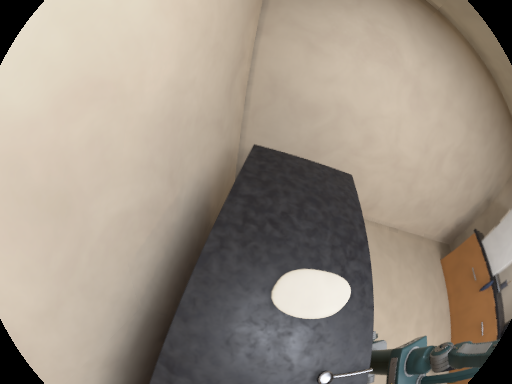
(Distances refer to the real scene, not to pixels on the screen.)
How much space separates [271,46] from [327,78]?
51.2cm

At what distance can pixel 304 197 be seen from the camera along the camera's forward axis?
2.593ft

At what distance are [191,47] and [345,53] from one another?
1.162 meters

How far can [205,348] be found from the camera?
319 millimetres

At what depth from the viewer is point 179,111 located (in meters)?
0.556

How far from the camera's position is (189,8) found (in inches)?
11.71

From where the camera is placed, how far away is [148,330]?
59.4cm

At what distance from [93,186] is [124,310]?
0.514 meters

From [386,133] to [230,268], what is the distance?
167.5cm

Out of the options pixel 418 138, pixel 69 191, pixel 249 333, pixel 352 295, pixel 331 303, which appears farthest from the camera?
pixel 418 138

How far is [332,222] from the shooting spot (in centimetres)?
70.9

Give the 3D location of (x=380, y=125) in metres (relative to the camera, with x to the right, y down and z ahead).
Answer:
(1.126, -0.602, 1.191)

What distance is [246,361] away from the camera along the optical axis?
1.012 ft

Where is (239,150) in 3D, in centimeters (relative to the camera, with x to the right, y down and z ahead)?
(-17.4, -43.8, 177.3)

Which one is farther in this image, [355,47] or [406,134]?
[406,134]

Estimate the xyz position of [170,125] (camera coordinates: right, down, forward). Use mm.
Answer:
(-308, -239, 535)

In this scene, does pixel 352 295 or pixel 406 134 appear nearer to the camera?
pixel 352 295

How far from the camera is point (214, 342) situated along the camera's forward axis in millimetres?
337

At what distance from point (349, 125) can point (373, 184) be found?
0.777 metres

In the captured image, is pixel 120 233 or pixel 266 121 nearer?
pixel 120 233

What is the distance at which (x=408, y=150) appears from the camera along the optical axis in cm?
122.6

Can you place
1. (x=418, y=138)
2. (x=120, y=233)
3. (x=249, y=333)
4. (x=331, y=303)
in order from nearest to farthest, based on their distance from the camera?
(x=249, y=333) → (x=120, y=233) → (x=331, y=303) → (x=418, y=138)

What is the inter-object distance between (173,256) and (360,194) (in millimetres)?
1953
